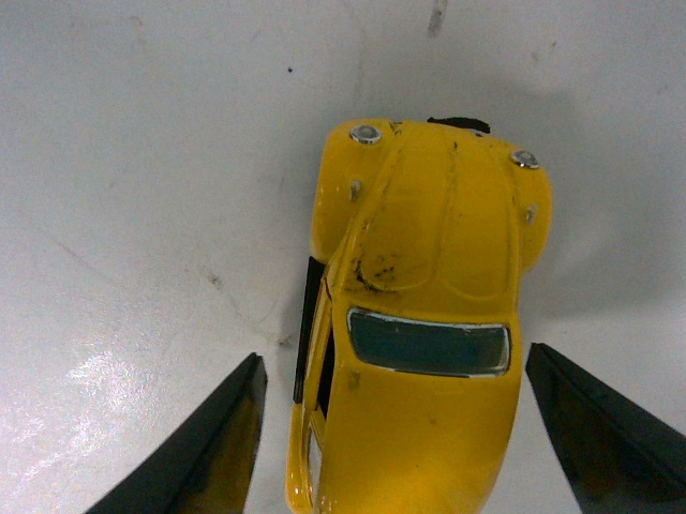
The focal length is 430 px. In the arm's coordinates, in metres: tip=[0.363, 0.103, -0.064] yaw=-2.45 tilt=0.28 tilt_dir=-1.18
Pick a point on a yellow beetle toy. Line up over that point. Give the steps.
Yellow beetle toy: at (424, 322)
Going straight down, the gripper lands at: (376, 357)
Offset right in the image: about 0.006 m
Offset up in the image: about 0.016 m
Image right, in the arm's axes = (cos(yaw), sin(yaw)) = (cos(-2.45), sin(-2.45)) = (-0.770, -0.638)
Image up, in the arm's axes = (-sin(yaw), cos(yaw)) = (0.638, -0.770)
Move = offset right * image right + offset up * image up = 0.006 * (-0.770, -0.638) + 0.016 * (0.638, -0.770) = (0.006, -0.016) m
Goal = tip + move = (0.363, 0.103) + (0.006, -0.016) = (0.369, 0.087) m
Length of the move = sqrt(0.006^2 + (-0.016)^2) = 0.017 m
Lined up already (within 0.02 m)? 0.017 < 0.02, so yes
